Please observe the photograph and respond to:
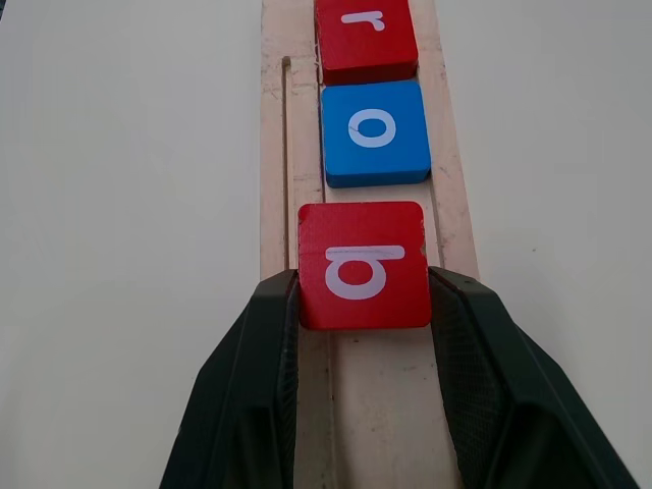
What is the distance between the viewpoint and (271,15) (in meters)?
0.13

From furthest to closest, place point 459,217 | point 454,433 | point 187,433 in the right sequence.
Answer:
point 459,217 → point 454,433 → point 187,433

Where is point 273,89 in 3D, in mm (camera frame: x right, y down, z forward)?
(-15, -49, 127)

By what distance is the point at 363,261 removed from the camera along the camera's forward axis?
93 millimetres

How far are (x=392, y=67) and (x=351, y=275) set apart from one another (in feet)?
0.22

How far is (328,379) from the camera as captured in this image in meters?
0.10

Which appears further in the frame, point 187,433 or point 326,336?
point 326,336

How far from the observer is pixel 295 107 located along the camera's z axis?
12.5 centimetres

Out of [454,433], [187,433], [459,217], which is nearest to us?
[187,433]

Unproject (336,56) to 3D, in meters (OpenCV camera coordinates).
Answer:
(0.005, -0.056, 0.120)

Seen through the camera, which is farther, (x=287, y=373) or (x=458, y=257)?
(x=458, y=257)

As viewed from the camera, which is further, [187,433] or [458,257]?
[458,257]

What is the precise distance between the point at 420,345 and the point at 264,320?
0.04 metres

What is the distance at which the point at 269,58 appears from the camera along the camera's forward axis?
13.0 centimetres

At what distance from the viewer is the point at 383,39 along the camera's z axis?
0.395 feet

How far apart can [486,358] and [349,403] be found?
44 mm

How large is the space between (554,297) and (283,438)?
0.335 ft

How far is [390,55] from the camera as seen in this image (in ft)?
0.39

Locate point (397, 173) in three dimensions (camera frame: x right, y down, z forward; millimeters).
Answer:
(21, -19, 111)

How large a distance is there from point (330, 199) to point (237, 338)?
0.189ft

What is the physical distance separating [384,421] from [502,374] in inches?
1.68

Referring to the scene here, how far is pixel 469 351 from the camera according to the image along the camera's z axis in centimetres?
7.2

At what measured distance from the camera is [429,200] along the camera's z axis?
0.12 meters
